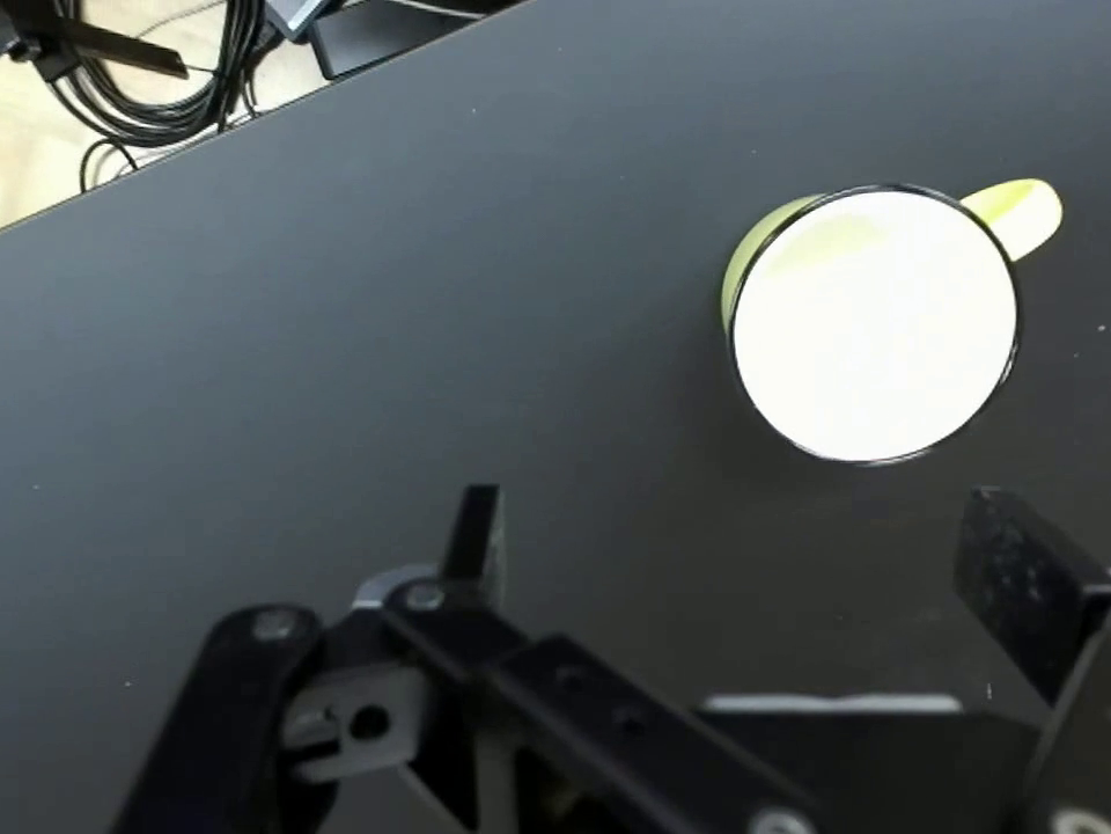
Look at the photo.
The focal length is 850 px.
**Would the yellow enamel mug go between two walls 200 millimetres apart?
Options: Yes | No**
Yes

